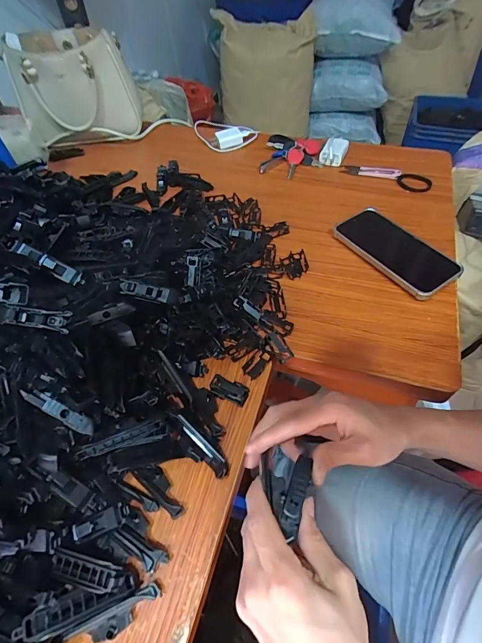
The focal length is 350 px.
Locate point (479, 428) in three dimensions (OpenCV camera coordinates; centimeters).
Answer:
(21.5, 9.6, 31.2)

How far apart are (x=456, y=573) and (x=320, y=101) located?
1.921 m

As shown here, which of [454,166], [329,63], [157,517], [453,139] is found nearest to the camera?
[157,517]

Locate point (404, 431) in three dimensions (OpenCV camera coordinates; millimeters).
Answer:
(134, 90, 285)

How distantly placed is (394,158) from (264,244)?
0.323 metres

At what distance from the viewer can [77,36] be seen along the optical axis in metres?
0.655

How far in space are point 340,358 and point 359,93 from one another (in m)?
1.728

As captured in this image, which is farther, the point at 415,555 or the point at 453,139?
the point at 453,139

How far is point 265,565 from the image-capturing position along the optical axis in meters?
0.209

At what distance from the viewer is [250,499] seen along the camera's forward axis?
0.249 m

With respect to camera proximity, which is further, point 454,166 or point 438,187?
point 454,166

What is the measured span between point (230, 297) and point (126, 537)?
265mm

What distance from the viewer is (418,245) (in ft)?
1.567

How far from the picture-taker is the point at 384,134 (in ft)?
5.442

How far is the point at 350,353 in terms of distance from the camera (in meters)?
0.404

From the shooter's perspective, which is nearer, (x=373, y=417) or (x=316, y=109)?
(x=373, y=417)

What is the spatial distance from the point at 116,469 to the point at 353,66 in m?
1.977

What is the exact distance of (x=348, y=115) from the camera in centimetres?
169.9

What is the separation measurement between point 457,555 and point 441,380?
174 mm

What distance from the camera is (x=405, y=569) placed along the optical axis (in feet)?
1.248

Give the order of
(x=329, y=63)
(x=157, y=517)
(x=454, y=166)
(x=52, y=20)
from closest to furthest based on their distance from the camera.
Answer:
1. (x=157, y=517)
2. (x=454, y=166)
3. (x=52, y=20)
4. (x=329, y=63)

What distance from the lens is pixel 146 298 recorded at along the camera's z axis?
374 millimetres

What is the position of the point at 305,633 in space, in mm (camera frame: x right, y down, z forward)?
(35, 168, 190)
